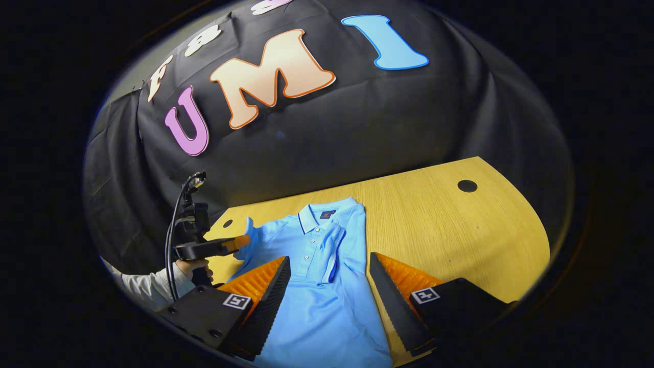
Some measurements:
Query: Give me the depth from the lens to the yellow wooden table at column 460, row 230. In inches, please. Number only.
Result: 8.7
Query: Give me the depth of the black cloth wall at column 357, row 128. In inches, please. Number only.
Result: 15.9
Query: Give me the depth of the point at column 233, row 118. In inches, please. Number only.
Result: 15.8
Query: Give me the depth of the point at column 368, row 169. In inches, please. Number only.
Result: 18.8
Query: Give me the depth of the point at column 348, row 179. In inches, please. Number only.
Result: 19.8
